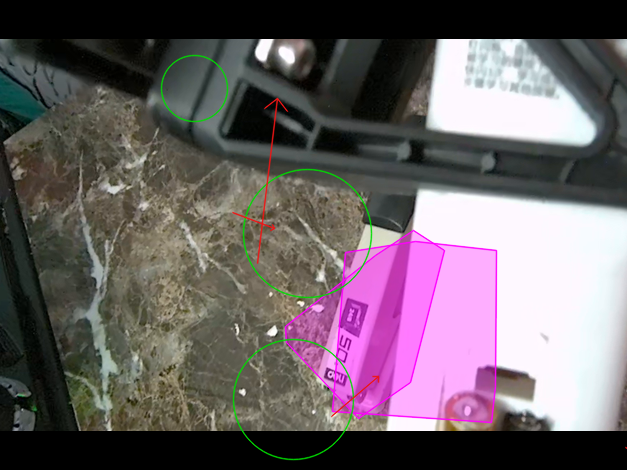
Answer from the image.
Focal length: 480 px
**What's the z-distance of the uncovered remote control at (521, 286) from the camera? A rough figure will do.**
Roughly 9 cm.

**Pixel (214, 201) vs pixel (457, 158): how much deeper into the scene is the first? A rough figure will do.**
Roughly 30 cm.

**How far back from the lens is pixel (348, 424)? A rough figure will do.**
Roughly 27 cm.

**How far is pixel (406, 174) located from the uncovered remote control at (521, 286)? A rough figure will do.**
Roughly 3 cm.

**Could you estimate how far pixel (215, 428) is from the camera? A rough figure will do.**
Roughly 31 cm.

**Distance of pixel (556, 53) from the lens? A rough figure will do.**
Roughly 8 cm.

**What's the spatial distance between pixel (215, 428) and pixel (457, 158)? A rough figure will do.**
Roughly 27 cm.

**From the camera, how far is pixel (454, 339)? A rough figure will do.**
Roughly 9 cm.

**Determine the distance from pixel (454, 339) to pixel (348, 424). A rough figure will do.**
Roughly 20 cm.

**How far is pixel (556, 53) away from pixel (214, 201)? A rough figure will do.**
Roughly 33 cm.

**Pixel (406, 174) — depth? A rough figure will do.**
Roughly 9 cm.

